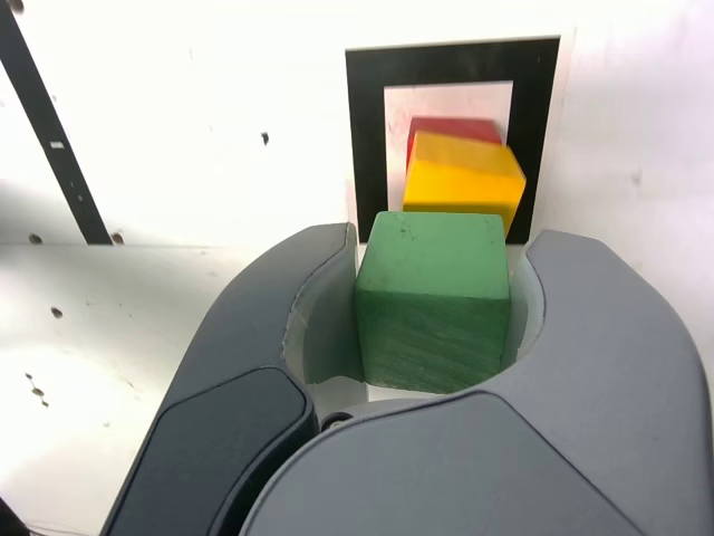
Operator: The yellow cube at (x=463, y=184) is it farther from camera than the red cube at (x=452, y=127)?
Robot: no
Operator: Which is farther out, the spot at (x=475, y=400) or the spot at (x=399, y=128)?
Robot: the spot at (x=399, y=128)
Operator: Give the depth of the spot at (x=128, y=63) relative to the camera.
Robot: 22.7 centimeters
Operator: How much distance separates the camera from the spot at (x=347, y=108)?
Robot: 22.3 centimeters
